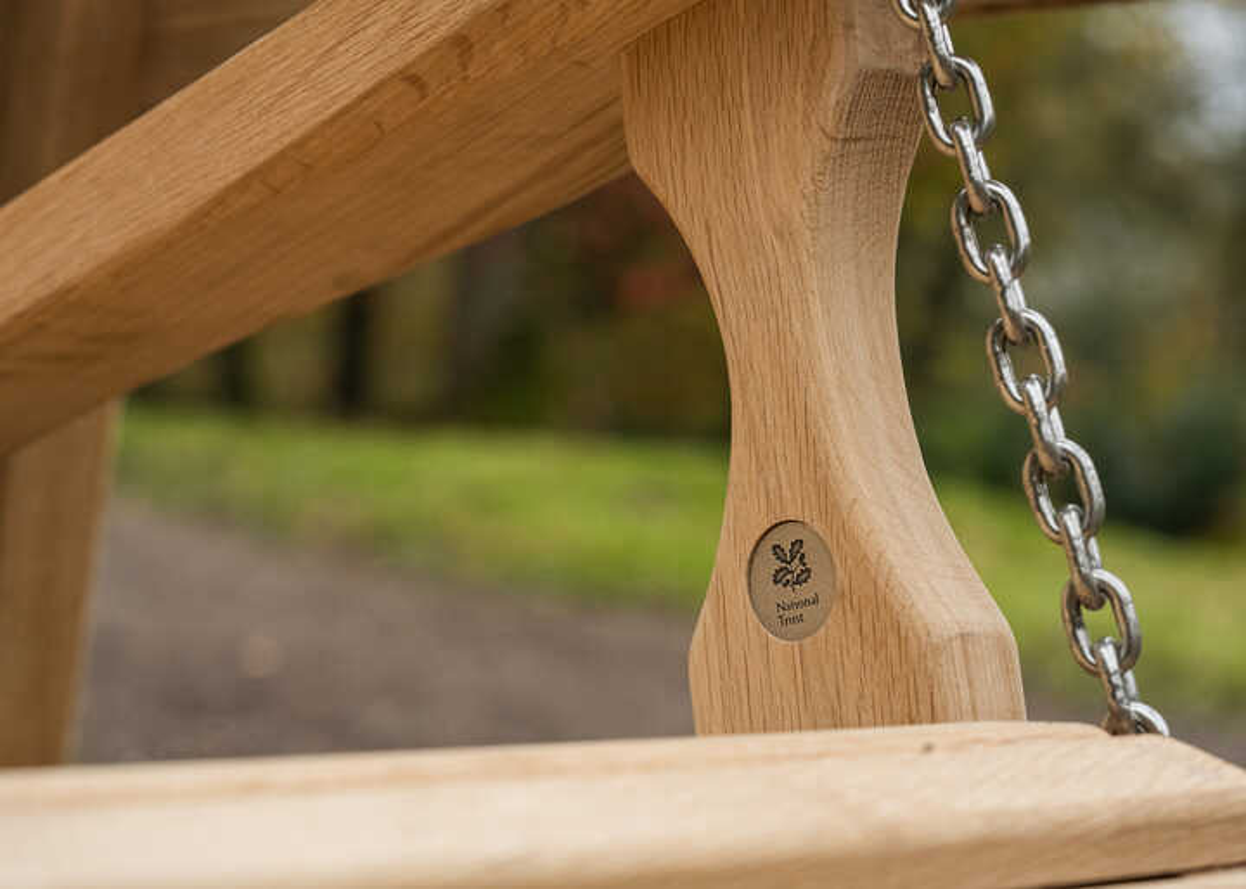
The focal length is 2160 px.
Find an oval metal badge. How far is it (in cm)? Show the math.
Position in the image: (791, 582)
Edges: (789, 521), (793, 640)
Apparent size = sqrt((793 - 789)^2 + (640 - 521)^2) = 119 px
Real size ≈ 3.4 cm
Distance = focal length * real size / apparent size = 2160 * 3.4 / 119 = 61.7 cm
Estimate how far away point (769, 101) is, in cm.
61.7
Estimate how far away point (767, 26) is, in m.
0.617
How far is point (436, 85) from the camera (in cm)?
61.4
